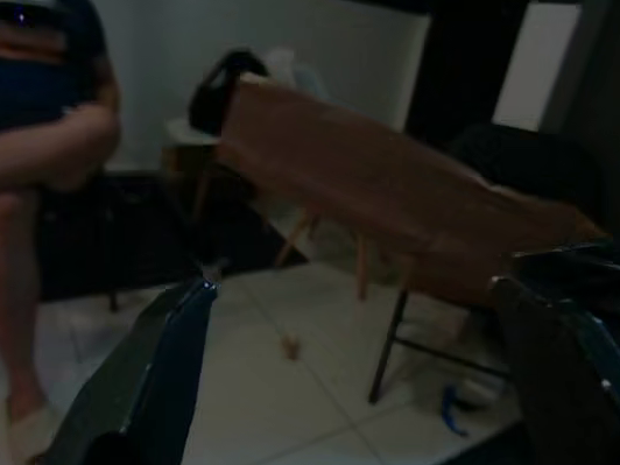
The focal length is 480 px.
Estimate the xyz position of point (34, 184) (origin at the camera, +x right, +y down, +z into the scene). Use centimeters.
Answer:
(-55.5, -9.6, 96.4)

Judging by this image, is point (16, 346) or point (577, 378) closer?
point (577, 378)

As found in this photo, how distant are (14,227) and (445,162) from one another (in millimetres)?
982

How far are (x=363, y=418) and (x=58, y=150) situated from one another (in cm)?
90.2

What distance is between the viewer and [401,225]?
19.4 cm

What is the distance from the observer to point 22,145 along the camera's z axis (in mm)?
921

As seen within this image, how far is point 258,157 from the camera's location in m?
0.189

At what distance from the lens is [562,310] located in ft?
0.277

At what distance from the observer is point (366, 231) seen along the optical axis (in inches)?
7.77

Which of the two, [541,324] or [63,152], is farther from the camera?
[63,152]

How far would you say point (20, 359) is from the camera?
97.7 centimetres

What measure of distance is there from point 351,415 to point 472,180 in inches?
42.37

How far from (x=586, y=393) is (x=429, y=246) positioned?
126 mm

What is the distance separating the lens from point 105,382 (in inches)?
2.89

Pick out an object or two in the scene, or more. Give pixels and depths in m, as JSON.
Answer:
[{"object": "wide matte brown panel", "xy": [385, 192], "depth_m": 0.192}]

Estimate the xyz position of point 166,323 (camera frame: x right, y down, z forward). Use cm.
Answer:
(-2.5, 1.6, 8.2)

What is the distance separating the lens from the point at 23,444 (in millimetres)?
916

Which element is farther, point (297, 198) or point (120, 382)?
point (297, 198)
